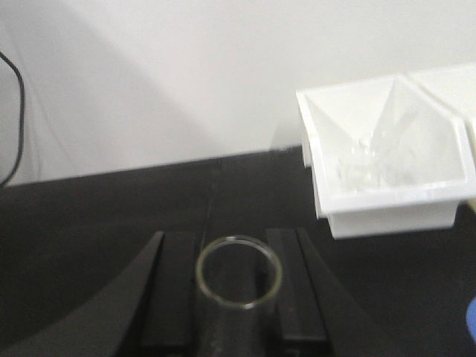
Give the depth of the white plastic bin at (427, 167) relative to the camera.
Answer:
41.5 cm
